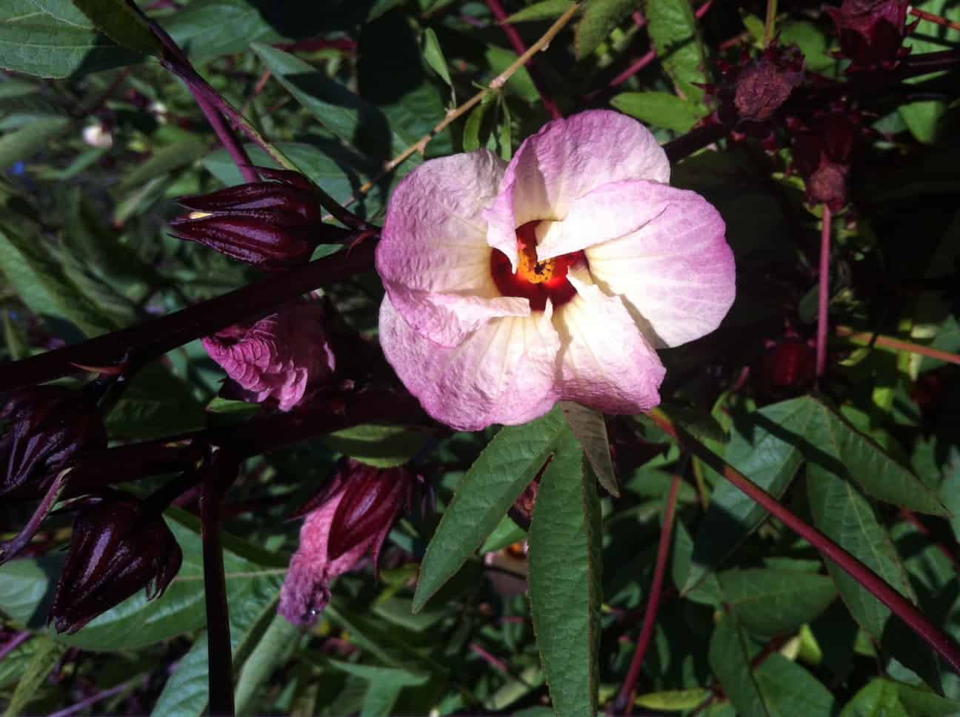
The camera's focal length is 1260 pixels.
From where the picture was taken, the green leaf located at (486, 498) is about 32 centimeters away.
In this image, the depth of the hibiscus petal located at (441, 246) is roughly 30 centimeters.
The distance between the lens and the plant stem located at (823, 295) is 35 centimeters.
The distance from the camera to the red seed pod located at (112, 560) comes out to 27 centimeters.
The actual distance between the plant stem located at (823, 295) and the green leaf located at (486, 498) is close to 11 centimeters.
Taking pixel (825, 170) as the reference, pixel (270, 16) is farther away by 6 centimeters.
distance from pixel (804, 359) to the red seed pod located at (112, 560) is roughly 21 centimeters
